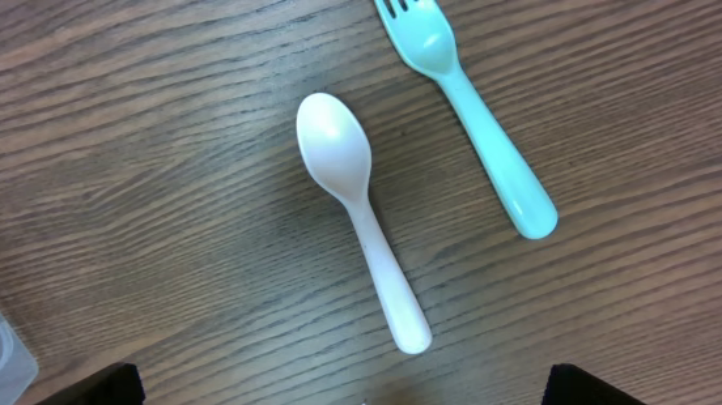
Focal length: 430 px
end effector tip to the teal fork distance = 6.4 inches
the white spoon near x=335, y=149 approach depth from the jaw tips = 5.1 inches
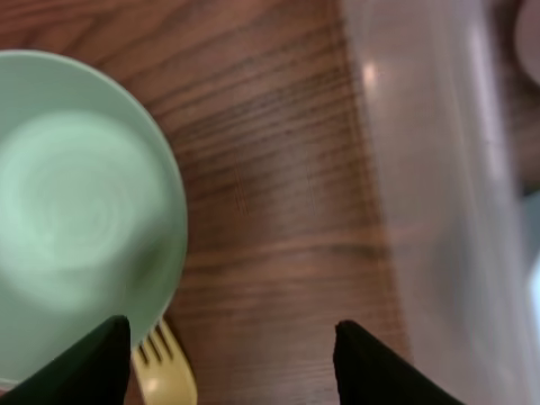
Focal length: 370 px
end effector tip to the green bowl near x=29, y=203 distance = 5.2 inches
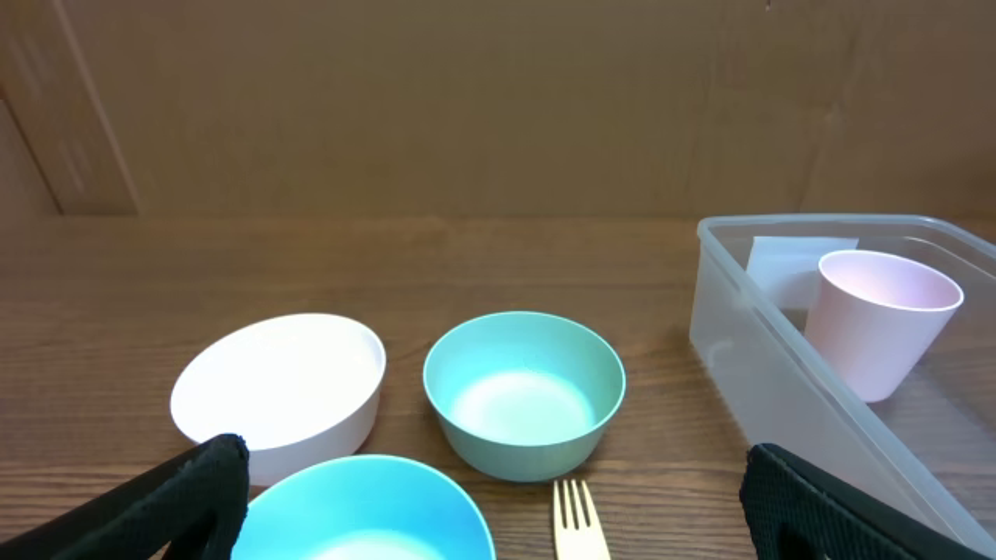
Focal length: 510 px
end effector tip to the bowl near x=523, y=375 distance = 10.3 inches
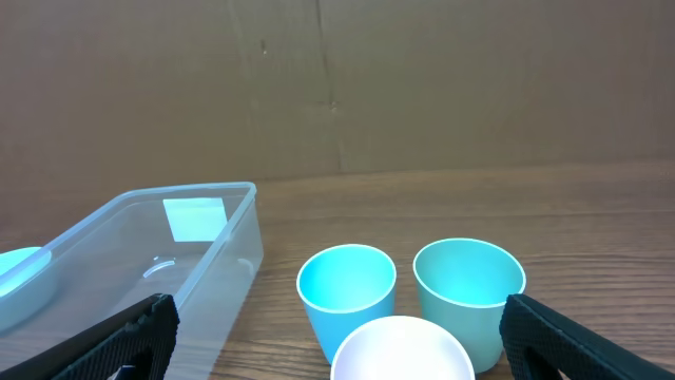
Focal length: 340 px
end effector tip to the container near x=170, y=242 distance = 16.7 inches
